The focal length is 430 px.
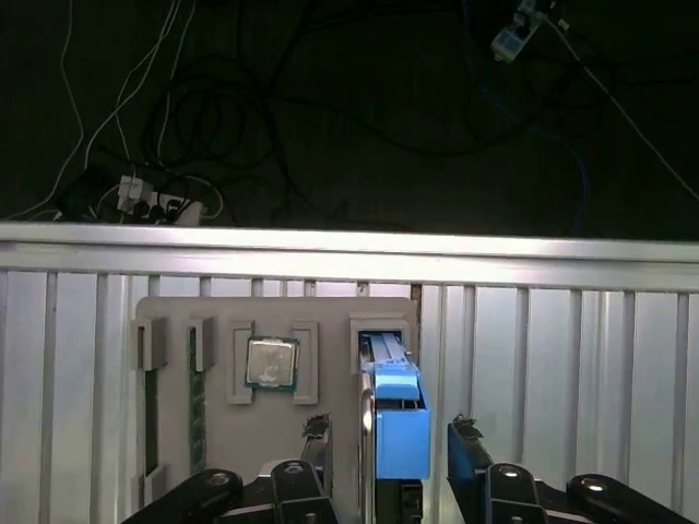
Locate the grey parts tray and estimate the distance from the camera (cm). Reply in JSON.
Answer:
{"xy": [279, 326], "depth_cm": 31.2}

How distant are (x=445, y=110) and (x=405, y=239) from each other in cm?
92.0

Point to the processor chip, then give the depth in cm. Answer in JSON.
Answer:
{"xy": [270, 362], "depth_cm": 30.3}

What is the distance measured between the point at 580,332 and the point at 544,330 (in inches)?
1.06

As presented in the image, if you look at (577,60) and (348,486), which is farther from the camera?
(577,60)

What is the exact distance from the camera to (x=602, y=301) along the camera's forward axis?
319 mm

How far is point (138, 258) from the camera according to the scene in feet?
1.068

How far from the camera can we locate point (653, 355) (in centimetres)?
31.6

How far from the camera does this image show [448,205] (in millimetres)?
1135

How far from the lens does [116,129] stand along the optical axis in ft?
3.841

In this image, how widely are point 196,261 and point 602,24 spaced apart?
1.268 meters

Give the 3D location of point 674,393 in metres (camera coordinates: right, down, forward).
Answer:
(0.241, 0.093, 0.316)

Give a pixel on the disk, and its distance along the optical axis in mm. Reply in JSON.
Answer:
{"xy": [399, 431], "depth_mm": 163}

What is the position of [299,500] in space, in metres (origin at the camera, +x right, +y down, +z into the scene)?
(-0.011, 0.053, 0.097)

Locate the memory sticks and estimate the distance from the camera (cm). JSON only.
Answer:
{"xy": [194, 408], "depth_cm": 29.8}

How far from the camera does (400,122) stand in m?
1.132

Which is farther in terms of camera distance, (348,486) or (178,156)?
(178,156)

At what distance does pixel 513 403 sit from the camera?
31.9 cm

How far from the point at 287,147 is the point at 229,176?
0.566 ft

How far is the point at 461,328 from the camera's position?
0.319 metres
